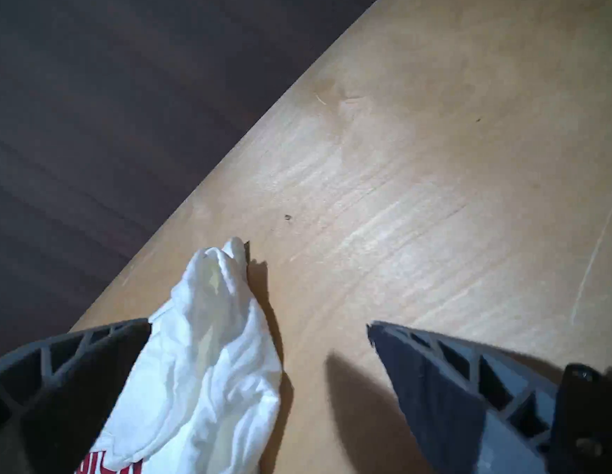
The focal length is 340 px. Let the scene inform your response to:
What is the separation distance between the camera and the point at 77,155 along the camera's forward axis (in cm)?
87.0

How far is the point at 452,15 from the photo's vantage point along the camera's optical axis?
22.0cm

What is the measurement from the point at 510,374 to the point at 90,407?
0.096 meters

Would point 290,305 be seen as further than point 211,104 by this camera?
No

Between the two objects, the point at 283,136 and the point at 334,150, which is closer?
the point at 334,150

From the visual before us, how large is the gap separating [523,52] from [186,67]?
2.599ft

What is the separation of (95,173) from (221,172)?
2.479 ft

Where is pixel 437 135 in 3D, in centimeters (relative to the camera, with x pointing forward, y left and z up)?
(18.1, -7.0, 5.3)

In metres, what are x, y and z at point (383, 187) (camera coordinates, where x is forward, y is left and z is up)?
(0.191, -0.043, 0.027)

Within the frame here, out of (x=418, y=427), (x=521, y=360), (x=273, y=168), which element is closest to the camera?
(x=418, y=427)

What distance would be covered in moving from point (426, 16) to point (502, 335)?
23.4cm

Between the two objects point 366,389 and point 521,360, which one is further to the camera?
point 366,389

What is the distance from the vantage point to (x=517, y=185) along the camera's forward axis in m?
0.137

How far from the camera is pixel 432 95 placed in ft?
0.651

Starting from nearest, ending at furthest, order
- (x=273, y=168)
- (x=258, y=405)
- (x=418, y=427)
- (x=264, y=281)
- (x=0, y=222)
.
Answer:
(x=418, y=427) → (x=258, y=405) → (x=264, y=281) → (x=273, y=168) → (x=0, y=222)

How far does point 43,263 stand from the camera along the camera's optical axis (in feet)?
3.654

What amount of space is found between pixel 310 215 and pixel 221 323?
89 mm

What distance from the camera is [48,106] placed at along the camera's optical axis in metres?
0.758

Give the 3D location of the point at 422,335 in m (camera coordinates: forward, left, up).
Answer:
(0.097, -0.033, -0.028)

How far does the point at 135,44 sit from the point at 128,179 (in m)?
0.398

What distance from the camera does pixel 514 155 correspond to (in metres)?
0.145

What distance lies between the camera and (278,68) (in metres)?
0.812

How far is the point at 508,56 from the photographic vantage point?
16.9cm
